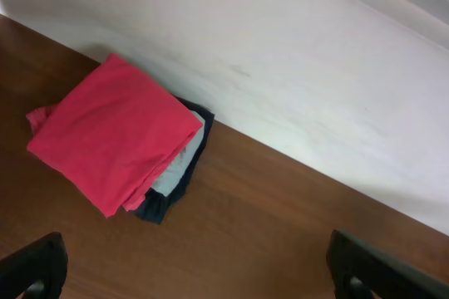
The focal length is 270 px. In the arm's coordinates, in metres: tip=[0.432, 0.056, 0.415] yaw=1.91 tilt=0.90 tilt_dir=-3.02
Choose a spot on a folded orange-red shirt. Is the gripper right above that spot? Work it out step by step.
Folded orange-red shirt: pixel (116, 129)
Spot straight below the gripper: (132, 263)
Error right in the picture ≈ -0.052 m
Error up in the picture ≈ 0.204 m
Picture right, in the arm's axes = (cos(yaw), sin(yaw)) = (cos(1.91), sin(1.91)) = (-0.333, 0.943)
Picture up, in the arm's axes = (-sin(yaw), cos(yaw)) = (-0.943, -0.333)
Move = error right * picture right + error up * picture up = -0.052 * (-0.333, 0.943) + 0.204 * (-0.943, -0.333) = (-0.175, -0.117) m
Target = tip + move = (0.432, 0.056) + (-0.175, -0.117) = (0.257, -0.061) m
Length of the move = sqrt((-0.175)^2 + (-0.117)^2) = 0.211 m
Lined up (within 0.02 m)? 0.211 >= 0.02, so no
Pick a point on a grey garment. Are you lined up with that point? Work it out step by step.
Grey garment: pixel (175, 174)
Spot straight below the gripper: (132, 263)
Error right in the picture ≈ 0.056 m
Error up in the picture ≈ 0.147 m
Picture right, in the arm's axes = (cos(yaw), sin(yaw)) = (cos(1.91), sin(1.91)) = (-0.333, 0.943)
Picture up, in the arm's axes = (-sin(yaw), cos(yaw)) = (-0.943, -0.333)
Move = error right * picture right + error up * picture up = 0.056 * (-0.333, 0.943) + 0.147 * (-0.943, -0.333) = (-0.157, 0.004) m
Target = tip + move = (0.432, 0.056) + (-0.157, 0.004) = (0.275, 0.060) m
Length of the move = sqrt((-0.157)^2 + 0.004^2) = 0.157 m
Lined up (within 0.02 m)? 0.157 >= 0.02, so no
